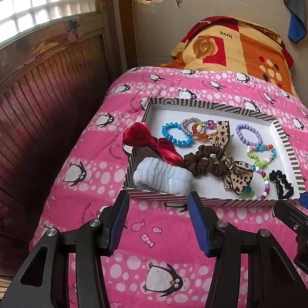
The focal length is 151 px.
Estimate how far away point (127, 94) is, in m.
0.375
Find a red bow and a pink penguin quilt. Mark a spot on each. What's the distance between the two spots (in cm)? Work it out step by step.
Red bow: pixel (149, 143), depth: about 24.0 cm
Pink penguin quilt: pixel (159, 243), depth: about 18.7 cm
Gap in the image plane: about 14.4 cm
Depth gap = 24.0 - 18.7 = 5.3 cm
Straight-line distance = sqrt(gap in the image plane^2 + depth gap^2) = sqrt(14.4^2 + 5.3^2) = 15.3 cm
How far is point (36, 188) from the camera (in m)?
0.304
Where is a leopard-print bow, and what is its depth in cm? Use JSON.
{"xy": [237, 178], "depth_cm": 21.4}
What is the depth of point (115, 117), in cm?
32.4
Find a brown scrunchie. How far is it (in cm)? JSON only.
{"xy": [203, 163], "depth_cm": 23.7}
